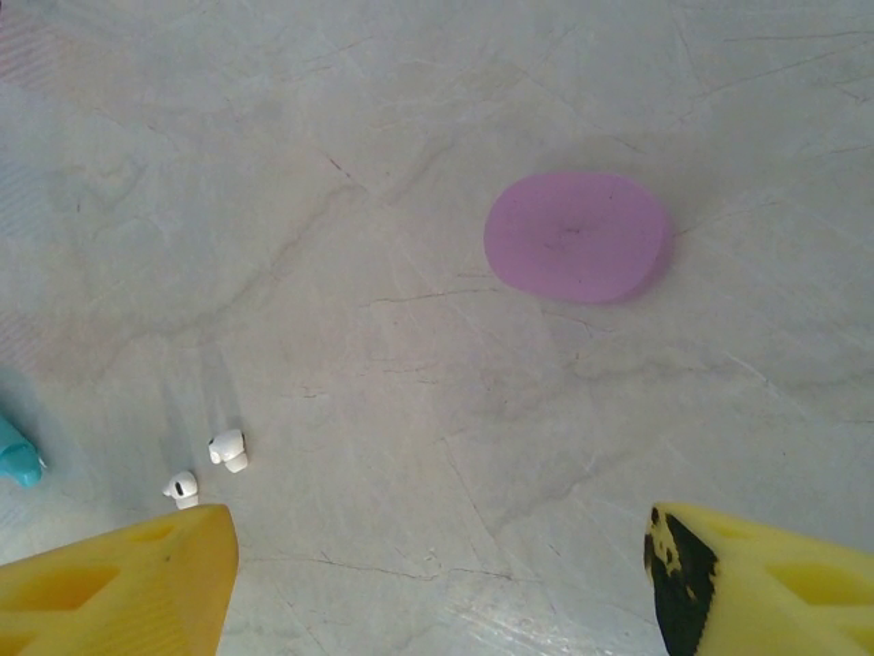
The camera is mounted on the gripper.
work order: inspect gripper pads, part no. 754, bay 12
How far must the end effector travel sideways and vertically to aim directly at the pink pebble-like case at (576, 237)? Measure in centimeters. 4.4 cm right / 2.4 cm up
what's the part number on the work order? the part number is 754.
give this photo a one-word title countertop
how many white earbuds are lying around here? there are two white earbuds.
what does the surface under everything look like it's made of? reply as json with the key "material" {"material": "stone"}
